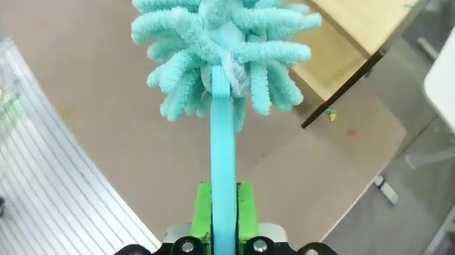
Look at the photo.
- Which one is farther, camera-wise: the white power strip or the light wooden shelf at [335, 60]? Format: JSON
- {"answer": "white power strip"}
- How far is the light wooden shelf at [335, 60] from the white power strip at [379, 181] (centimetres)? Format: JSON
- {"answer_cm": 118.0}
